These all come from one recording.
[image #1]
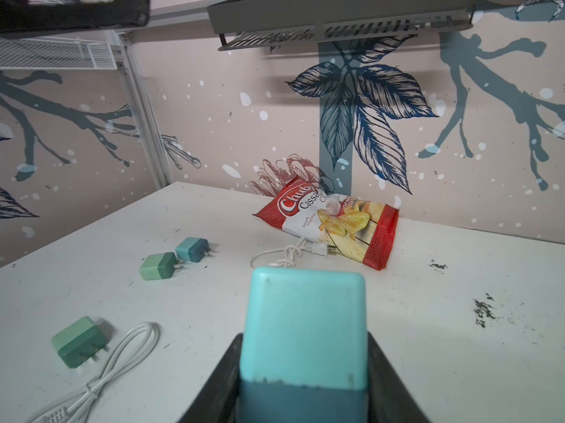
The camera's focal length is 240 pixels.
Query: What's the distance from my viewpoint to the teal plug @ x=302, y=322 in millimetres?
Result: About 76 mm
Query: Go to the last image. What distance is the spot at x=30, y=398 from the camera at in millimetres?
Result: About 296 mm
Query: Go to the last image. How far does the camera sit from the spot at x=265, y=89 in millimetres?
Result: About 591 mm
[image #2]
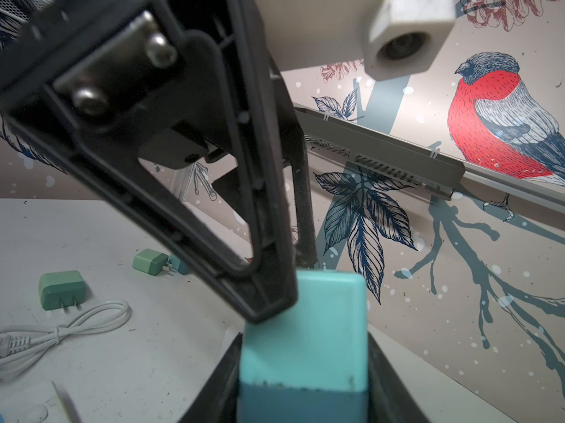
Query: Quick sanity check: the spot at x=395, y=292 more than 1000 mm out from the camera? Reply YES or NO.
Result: NO
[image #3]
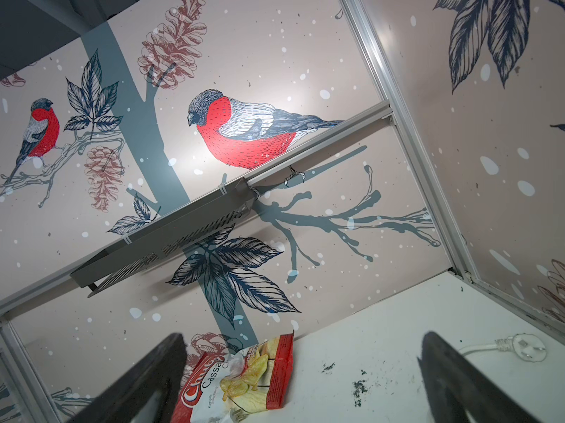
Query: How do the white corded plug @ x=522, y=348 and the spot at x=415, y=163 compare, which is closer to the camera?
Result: The white corded plug @ x=522, y=348
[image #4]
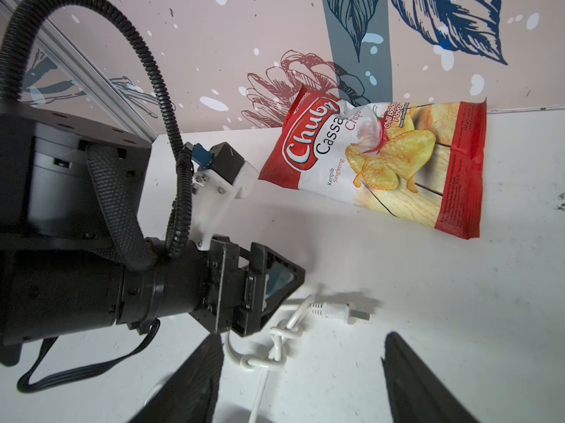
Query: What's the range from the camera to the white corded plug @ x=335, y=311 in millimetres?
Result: About 226 mm
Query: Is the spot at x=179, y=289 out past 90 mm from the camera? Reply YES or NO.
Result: YES
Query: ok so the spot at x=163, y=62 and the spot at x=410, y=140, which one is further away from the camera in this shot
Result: The spot at x=163, y=62
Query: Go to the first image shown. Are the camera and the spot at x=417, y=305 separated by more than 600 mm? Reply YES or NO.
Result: NO
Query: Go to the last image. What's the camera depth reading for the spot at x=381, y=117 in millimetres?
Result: About 321 mm
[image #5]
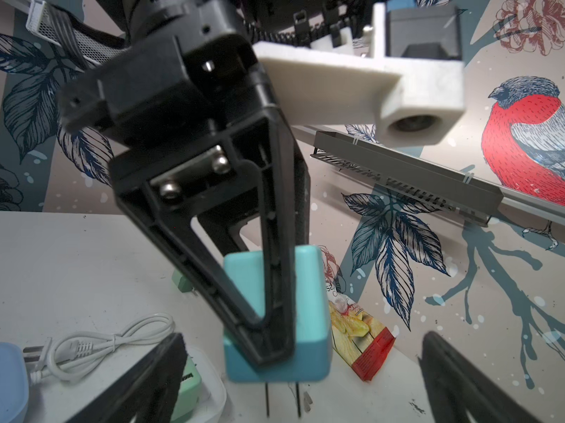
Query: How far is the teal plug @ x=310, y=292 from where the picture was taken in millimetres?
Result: About 92 mm
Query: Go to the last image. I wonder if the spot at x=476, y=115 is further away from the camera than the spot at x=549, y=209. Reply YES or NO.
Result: YES
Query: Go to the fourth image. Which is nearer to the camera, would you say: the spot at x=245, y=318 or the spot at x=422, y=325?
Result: The spot at x=245, y=318
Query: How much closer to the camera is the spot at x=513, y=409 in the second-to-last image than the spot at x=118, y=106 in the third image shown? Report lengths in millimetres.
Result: 525 mm
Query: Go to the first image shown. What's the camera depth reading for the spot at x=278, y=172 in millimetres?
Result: About 670 mm
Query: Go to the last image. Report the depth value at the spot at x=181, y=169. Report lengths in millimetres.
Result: About 85 mm
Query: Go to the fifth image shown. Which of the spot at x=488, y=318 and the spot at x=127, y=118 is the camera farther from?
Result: The spot at x=488, y=318
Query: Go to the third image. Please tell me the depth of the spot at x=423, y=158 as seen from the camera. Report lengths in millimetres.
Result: About 545 mm
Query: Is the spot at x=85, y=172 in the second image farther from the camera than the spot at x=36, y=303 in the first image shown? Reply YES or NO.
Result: NO
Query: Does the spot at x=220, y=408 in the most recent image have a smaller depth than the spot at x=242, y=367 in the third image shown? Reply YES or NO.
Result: YES
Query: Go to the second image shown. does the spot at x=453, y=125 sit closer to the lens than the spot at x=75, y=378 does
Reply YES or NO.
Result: NO
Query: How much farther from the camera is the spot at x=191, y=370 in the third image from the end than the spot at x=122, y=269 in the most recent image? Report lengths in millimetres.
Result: 222 mm
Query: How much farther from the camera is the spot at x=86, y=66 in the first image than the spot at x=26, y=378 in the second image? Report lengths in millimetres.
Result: 335 mm
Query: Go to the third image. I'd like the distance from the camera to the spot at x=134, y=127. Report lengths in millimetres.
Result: About 689 mm
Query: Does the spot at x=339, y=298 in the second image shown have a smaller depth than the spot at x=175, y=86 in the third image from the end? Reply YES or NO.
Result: YES
